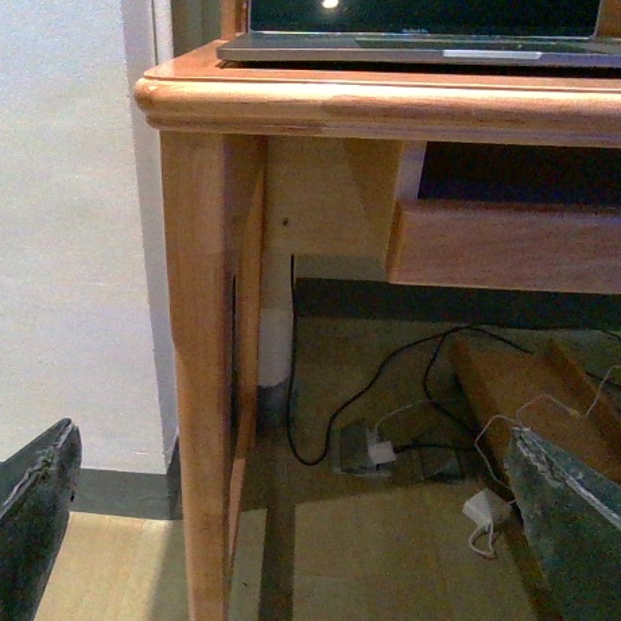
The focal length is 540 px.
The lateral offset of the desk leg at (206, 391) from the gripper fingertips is 3.6cm left.
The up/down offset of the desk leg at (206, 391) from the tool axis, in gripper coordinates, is 16.5cm down.
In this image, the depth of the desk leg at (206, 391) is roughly 39.1cm.
